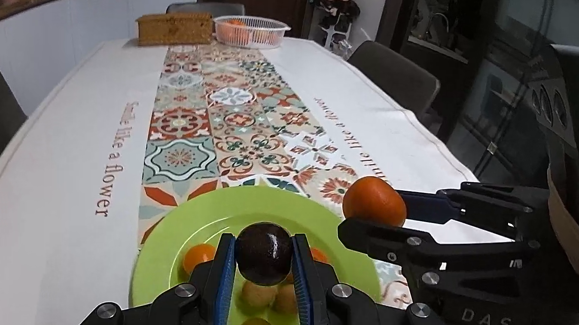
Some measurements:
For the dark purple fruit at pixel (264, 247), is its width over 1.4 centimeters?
yes

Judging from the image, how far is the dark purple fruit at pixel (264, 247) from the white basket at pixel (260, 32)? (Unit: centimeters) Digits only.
82.4

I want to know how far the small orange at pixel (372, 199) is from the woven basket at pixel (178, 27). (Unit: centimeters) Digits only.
83.5

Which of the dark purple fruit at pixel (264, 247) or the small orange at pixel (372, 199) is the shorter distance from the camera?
dark purple fruit

